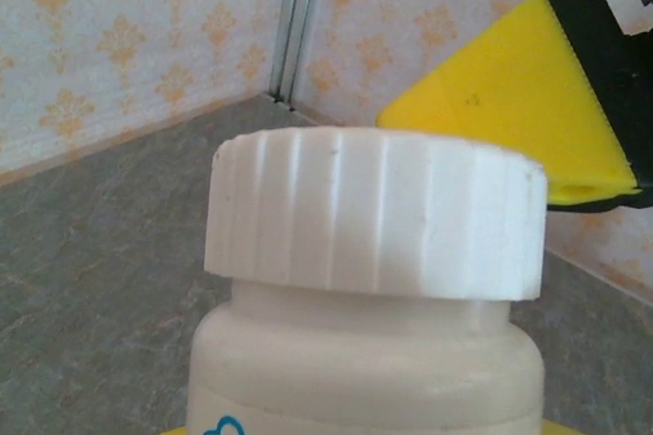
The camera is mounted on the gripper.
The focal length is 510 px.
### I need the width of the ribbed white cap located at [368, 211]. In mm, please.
around 16mm

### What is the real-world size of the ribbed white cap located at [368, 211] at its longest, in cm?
around 4.0cm

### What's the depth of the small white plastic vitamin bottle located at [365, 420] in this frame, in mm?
around 48mm

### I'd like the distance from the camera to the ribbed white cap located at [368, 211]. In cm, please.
around 4.8cm

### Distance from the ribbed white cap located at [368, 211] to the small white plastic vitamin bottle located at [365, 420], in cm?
around 2.0cm

